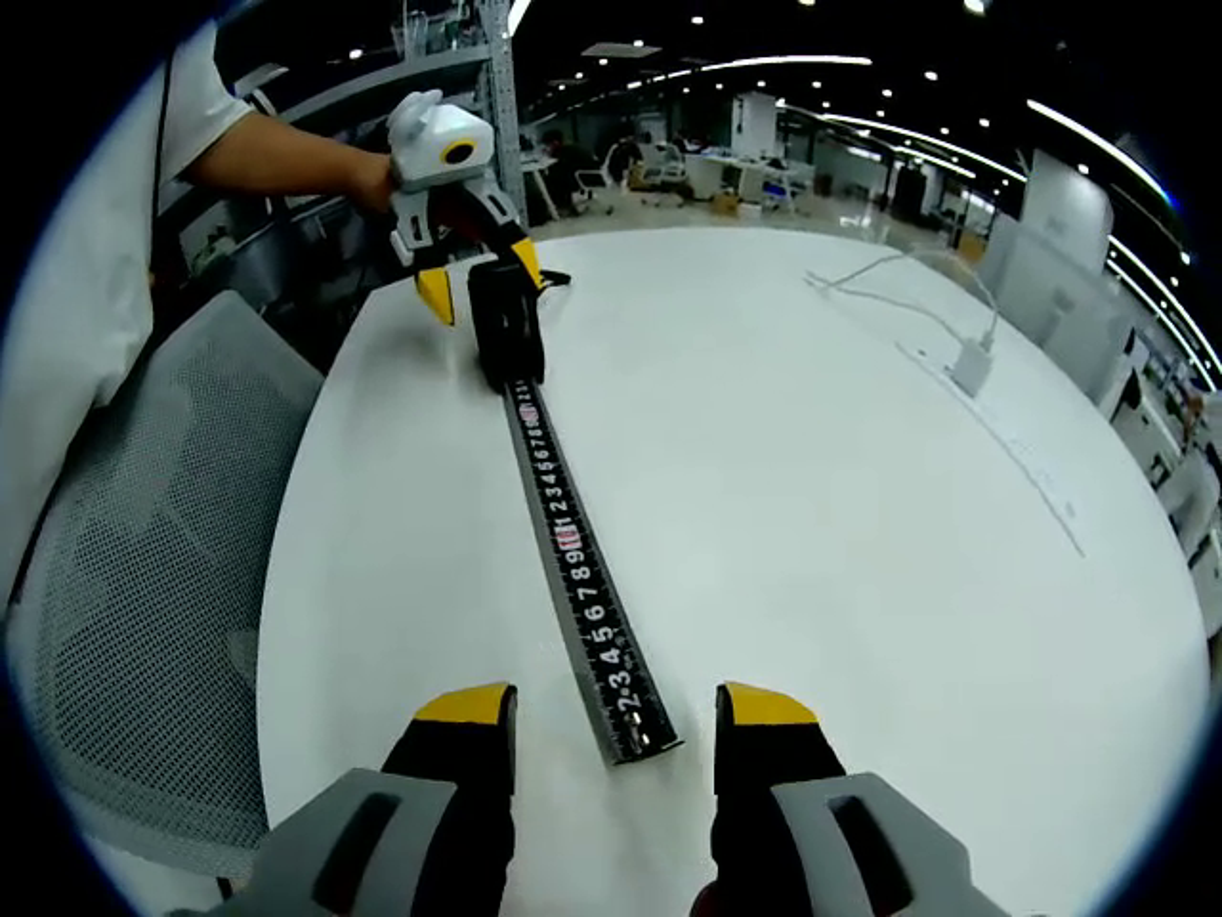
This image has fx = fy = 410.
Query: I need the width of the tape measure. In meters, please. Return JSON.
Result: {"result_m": 0.027}
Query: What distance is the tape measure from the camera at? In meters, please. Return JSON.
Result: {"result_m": 0.137}
